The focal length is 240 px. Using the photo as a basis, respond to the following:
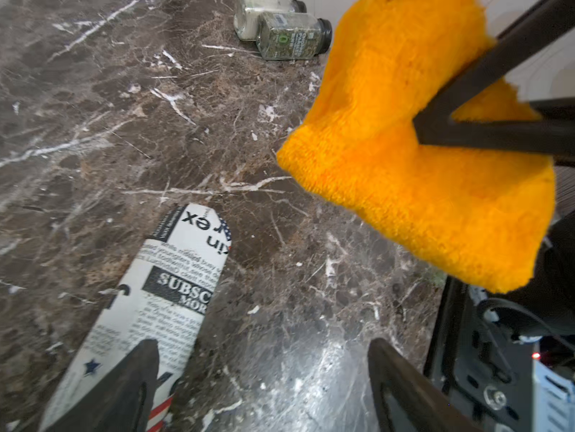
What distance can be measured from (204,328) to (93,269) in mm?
97

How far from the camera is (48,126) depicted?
0.211 meters

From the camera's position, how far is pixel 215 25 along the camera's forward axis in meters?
0.361

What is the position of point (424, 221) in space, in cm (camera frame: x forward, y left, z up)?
(11.9, -6.2, -0.2)

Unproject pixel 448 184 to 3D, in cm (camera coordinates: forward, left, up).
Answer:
(12.1, -7.4, 1.4)

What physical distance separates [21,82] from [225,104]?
212 millimetres

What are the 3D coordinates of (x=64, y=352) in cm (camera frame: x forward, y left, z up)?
(14.8, 15.1, -8.6)

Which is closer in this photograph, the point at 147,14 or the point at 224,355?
the point at 224,355

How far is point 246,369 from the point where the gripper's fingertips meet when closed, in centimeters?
10.3

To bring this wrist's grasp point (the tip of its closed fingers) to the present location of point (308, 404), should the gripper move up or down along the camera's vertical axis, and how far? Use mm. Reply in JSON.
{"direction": "down", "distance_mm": 80}

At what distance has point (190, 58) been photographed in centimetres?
31.2

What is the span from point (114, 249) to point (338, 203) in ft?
0.591

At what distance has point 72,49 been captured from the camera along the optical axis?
26.2 cm

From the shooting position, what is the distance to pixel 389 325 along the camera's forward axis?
22.9 cm

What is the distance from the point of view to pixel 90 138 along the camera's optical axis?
0.219 m

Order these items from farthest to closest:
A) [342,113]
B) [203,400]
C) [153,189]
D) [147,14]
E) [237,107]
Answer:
[147,14], [237,107], [153,189], [203,400], [342,113]

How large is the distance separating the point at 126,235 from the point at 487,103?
9.55 inches

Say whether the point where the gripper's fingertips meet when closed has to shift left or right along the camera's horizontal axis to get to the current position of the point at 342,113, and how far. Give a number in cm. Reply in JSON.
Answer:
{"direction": "right", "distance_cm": 3.4}

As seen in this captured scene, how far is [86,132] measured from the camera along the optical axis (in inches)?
8.69

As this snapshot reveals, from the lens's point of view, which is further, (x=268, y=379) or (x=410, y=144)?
(x=268, y=379)

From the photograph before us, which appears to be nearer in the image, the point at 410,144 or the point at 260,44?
the point at 410,144

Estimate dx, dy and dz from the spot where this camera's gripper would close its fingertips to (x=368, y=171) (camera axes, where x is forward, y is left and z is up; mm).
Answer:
(24, -48, 70)

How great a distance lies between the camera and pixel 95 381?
12.1cm

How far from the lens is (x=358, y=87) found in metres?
0.105

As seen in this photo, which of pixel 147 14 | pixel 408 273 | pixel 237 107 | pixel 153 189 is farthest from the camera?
pixel 147 14

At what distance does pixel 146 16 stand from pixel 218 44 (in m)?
0.110

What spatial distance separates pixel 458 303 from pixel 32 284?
0.366m
